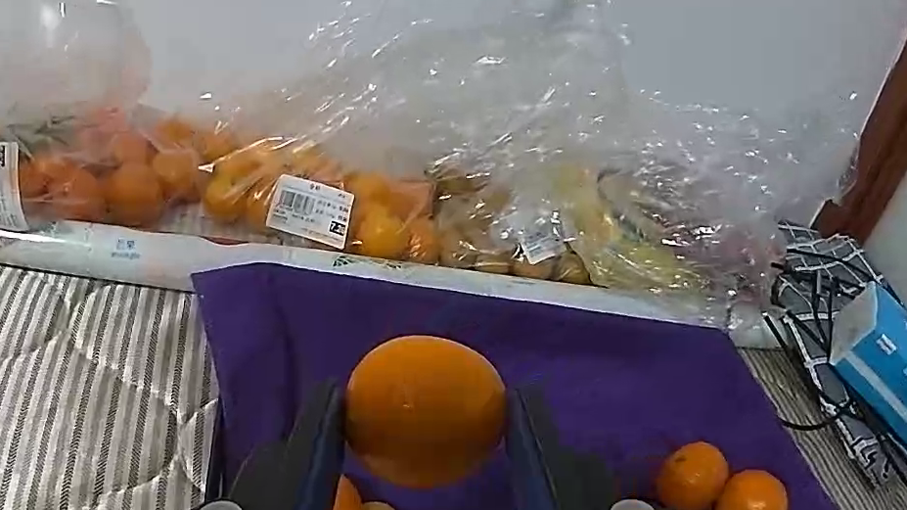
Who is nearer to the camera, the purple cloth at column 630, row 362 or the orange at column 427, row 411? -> the orange
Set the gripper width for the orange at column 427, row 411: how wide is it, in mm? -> approximately 32 mm
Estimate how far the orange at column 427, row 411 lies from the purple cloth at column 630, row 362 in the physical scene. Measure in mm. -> approximately 303 mm
